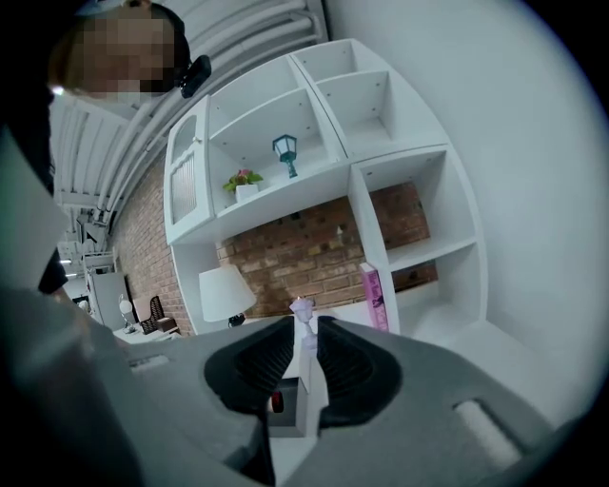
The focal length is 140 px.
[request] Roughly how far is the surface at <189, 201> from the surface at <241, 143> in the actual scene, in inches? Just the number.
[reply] 12.1
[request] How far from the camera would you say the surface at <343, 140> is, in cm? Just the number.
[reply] 31.0
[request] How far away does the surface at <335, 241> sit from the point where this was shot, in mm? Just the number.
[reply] 630
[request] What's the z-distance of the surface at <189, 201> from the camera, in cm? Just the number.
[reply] 41.8
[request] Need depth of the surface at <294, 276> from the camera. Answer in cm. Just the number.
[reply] 67.2
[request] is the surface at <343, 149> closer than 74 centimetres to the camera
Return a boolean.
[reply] true
